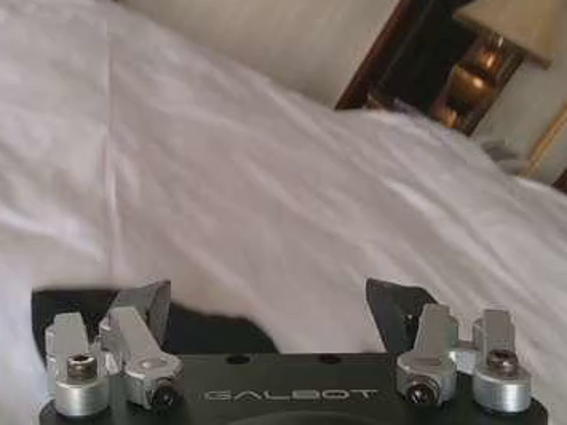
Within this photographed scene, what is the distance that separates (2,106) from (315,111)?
3.430 feet

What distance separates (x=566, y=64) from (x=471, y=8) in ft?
1.43

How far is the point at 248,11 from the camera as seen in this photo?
11.407 feet

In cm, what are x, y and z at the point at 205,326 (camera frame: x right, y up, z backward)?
(-6.2, -9.0, -50.5)

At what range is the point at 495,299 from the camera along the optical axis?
1.06m

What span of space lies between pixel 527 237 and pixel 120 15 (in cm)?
96.9

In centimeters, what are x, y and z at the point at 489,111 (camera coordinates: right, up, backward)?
(90.5, 45.0, -281.8)

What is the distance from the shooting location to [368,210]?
3.395ft

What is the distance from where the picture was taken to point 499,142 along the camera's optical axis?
8.038 feet

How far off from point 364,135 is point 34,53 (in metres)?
1.01

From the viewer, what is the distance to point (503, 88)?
2.78 m

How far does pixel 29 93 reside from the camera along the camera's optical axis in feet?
2.44

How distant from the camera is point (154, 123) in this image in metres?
0.86

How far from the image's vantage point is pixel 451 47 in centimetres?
365.6

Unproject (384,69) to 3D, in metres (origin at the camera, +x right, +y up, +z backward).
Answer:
(0.602, 0.861, -3.782)

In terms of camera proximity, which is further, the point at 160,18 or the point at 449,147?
the point at 160,18

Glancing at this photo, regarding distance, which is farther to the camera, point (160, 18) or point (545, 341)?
point (160, 18)

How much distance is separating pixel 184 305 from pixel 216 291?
6.2 cm

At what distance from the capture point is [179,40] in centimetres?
138.2

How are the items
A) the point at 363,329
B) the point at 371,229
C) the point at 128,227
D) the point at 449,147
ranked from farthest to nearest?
the point at 449,147
the point at 371,229
the point at 363,329
the point at 128,227

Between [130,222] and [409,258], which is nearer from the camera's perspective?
[130,222]

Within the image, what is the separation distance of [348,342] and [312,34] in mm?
3222

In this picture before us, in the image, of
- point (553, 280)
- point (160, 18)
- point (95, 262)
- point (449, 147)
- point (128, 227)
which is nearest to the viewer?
point (95, 262)
